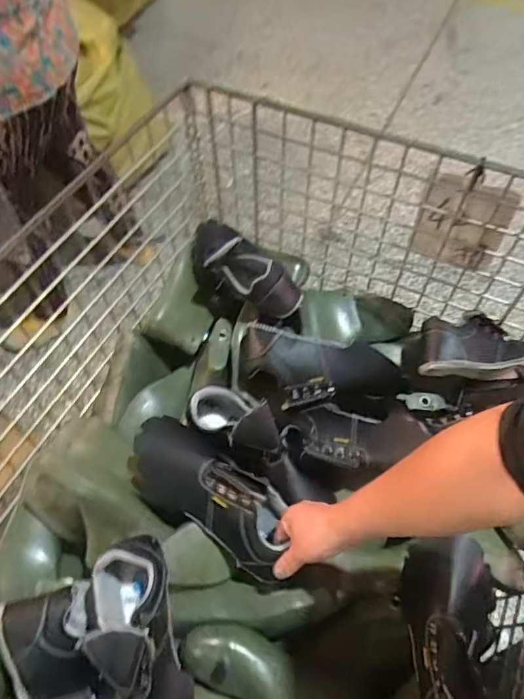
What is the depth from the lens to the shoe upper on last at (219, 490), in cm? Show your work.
Edges: (136, 436), (276, 559)
Physical size across the line of sight ≈ 27.2 cm
Size in the image = sqrt((276 - 136)^2 + (559 - 436)^2) = 186 px
Focal length ≈ 490 px
Distance = focal length * physical size / size in the image = 490 * 27.2 / 186 = 71.7 cm
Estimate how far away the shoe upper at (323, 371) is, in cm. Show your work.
Edges: (240, 359), (405, 389)
Physical size across the line of sight ≈ 28.3 cm
Size in the image = sqrt((405 - 240)^2 + (389 - 359)^2) = 168 px
Distance = focal length * physical size / size in the image = 490 * 28.3 / 168 = 82.5 cm
